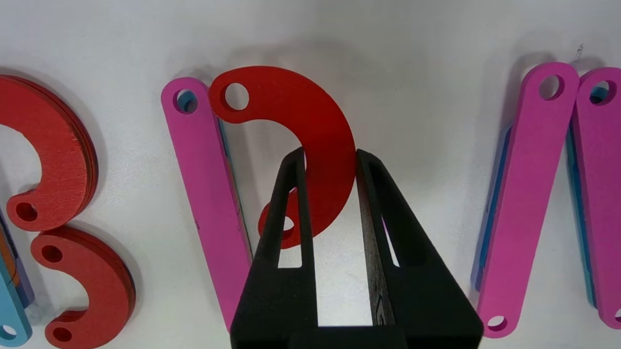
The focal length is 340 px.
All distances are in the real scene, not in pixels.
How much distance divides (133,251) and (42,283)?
56 millimetres

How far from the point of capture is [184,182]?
0.143 m

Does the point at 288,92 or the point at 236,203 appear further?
the point at 236,203

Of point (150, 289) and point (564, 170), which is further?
point (150, 289)

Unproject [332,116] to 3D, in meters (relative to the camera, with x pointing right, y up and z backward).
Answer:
(0.008, 0.021, -0.123)

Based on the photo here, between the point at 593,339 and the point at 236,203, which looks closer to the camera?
the point at 236,203

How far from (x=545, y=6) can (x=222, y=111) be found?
132 mm

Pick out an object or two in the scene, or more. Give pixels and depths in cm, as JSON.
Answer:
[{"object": "flat red curved plastic hook", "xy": [310, 141], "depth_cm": 12.6}]

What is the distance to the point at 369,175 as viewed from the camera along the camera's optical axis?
0.110m

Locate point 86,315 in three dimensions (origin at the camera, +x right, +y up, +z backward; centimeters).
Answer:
(-11.6, -7.3, -17.2)

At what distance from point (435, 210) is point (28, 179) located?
19.1 cm

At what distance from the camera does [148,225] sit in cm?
16.3

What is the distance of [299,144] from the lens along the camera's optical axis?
0.489ft

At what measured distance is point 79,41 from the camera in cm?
13.5

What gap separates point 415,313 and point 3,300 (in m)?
0.201

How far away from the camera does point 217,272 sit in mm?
157

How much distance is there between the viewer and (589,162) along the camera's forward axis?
0.138m

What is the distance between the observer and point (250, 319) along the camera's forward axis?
0.220 feet
